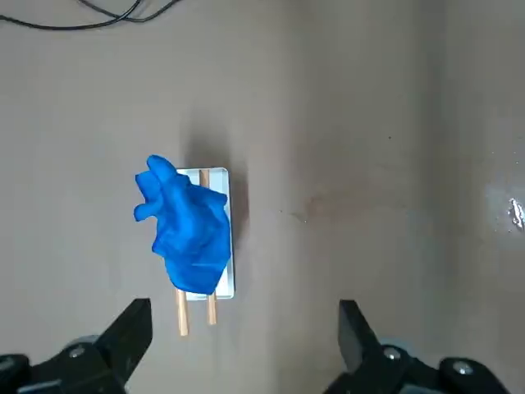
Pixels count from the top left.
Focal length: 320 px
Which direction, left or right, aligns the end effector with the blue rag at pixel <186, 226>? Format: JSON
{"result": "left"}
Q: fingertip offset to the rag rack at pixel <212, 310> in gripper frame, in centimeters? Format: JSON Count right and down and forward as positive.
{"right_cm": -8.6, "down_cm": 18.6, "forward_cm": 37.0}
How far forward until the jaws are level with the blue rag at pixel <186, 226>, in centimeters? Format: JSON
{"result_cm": 24.1}
